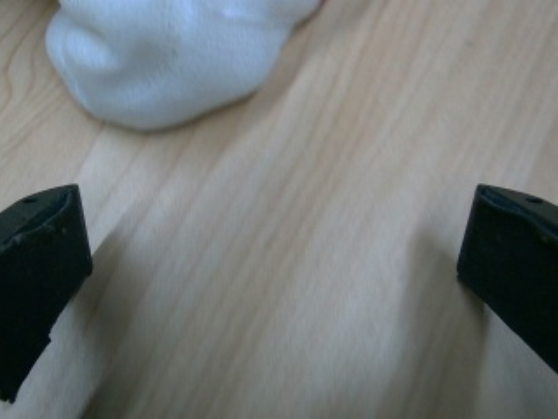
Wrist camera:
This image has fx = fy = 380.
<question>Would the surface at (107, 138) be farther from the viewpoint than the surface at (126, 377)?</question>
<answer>yep</answer>
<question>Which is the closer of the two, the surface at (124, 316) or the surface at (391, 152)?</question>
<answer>The surface at (124, 316), I think.</answer>
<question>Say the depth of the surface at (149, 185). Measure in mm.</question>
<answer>Its depth is about 101 mm.</answer>
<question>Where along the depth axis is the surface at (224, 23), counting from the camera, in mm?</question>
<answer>It's about 96 mm away.</answer>
